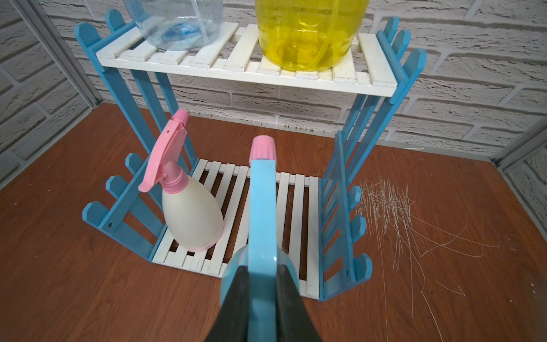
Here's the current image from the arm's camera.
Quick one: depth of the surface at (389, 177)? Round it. Roughly 18 in
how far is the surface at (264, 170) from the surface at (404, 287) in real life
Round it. Roughly 14 in
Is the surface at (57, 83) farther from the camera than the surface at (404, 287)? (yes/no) Yes
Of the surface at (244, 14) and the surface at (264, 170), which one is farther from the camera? The surface at (244, 14)
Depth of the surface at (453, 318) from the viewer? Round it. Roughly 12 in
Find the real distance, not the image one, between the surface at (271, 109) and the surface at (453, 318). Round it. Roughly 20 in
